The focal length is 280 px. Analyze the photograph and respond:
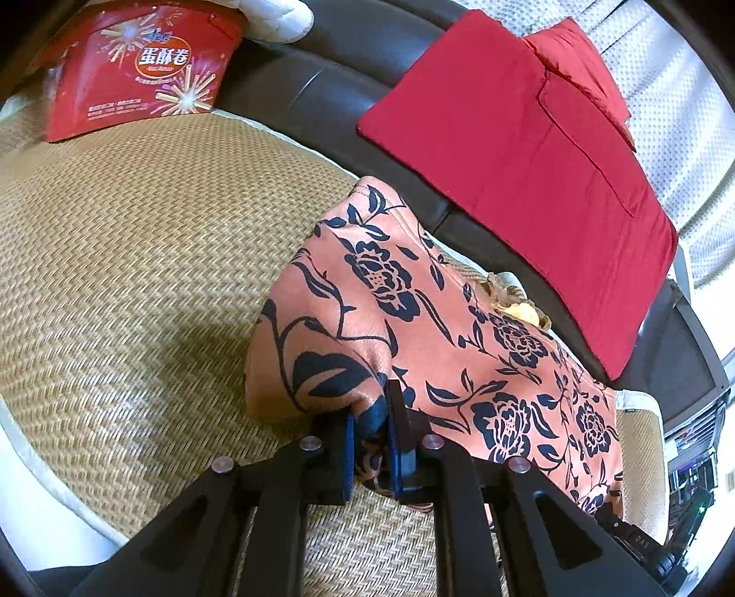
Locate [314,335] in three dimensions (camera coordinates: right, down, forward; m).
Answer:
(-0.019, 0.007, 0.103)

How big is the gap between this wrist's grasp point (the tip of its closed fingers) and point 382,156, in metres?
0.400

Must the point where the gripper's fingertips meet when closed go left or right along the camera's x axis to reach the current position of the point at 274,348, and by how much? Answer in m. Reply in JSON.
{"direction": "left", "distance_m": 0.033}

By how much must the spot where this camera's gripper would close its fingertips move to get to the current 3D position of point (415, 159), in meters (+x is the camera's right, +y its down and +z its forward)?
(0.081, -0.284, 0.270)

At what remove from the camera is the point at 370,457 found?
96 mm

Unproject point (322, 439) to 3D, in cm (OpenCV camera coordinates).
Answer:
(-1.3, 3.9, 8.1)

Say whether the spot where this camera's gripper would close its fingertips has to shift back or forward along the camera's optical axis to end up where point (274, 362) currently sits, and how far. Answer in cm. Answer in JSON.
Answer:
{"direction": "back", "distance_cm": 3.2}

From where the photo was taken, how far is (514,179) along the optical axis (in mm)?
408

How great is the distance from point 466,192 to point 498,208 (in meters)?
0.066

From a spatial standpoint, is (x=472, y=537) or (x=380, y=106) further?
(x=380, y=106)

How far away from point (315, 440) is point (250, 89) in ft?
1.782

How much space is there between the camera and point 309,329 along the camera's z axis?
4.11 inches

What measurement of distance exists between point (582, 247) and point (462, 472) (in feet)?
1.948

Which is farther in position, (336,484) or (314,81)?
(314,81)

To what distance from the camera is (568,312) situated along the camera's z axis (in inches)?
19.80

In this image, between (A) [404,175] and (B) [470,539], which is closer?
(B) [470,539]

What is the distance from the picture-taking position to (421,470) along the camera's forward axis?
0.070 metres

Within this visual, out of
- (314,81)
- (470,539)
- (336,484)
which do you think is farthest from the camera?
(314,81)

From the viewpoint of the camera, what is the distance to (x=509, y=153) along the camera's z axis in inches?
15.49

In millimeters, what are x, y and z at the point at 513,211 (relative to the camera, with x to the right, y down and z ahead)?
(262, -181, 427)

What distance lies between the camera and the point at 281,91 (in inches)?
13.98

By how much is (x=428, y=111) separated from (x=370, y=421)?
47.6cm

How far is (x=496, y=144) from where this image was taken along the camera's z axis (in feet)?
1.277

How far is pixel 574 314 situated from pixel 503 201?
11.74 inches

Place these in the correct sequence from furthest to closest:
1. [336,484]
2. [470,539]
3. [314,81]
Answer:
[314,81] > [336,484] > [470,539]

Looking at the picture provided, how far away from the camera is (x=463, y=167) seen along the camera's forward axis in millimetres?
404

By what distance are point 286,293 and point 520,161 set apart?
1.632ft
